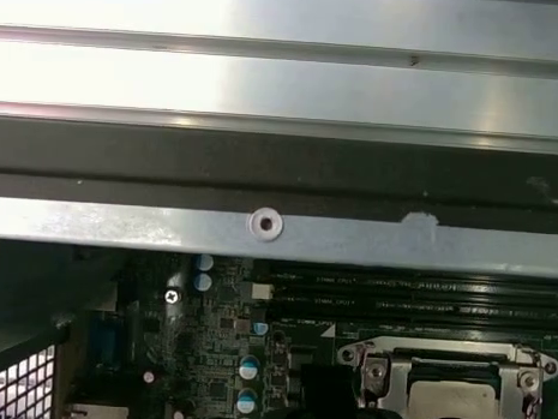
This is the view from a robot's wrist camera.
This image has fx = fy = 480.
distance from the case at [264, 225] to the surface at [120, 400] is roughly 159 mm
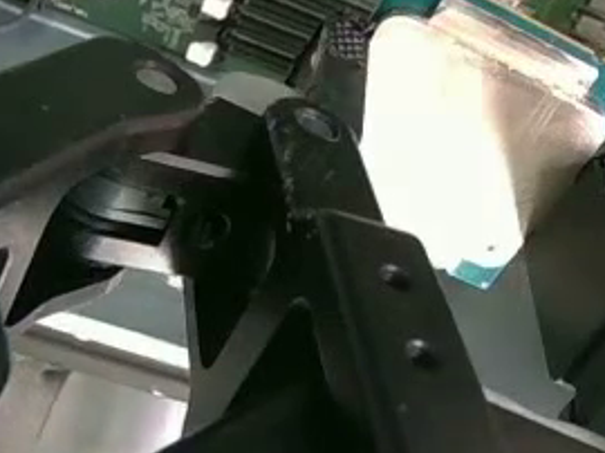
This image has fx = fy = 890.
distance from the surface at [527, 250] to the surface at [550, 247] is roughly 7 mm
